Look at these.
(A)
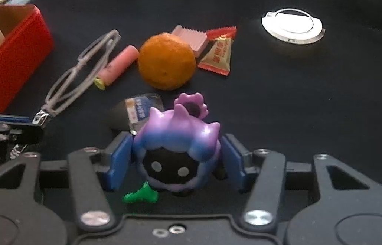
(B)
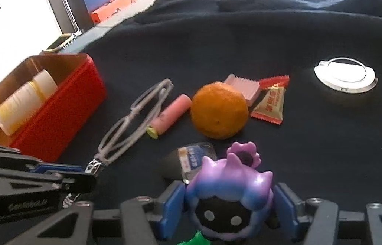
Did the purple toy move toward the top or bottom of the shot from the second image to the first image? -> Top
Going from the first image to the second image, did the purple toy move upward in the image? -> No
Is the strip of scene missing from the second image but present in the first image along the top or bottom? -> Bottom
